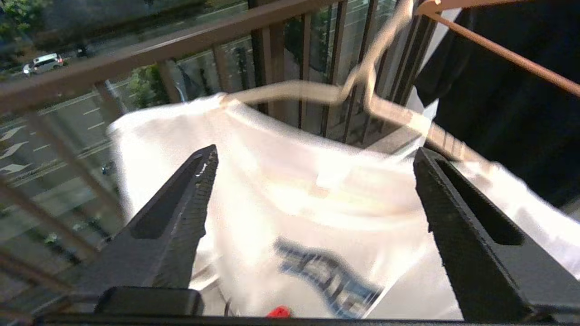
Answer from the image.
Q: i need the depth for the point at [107, 236]
a) 138.2 inches b) 33.9 inches c) 279.1 inches d) 68.4 inches
A: b
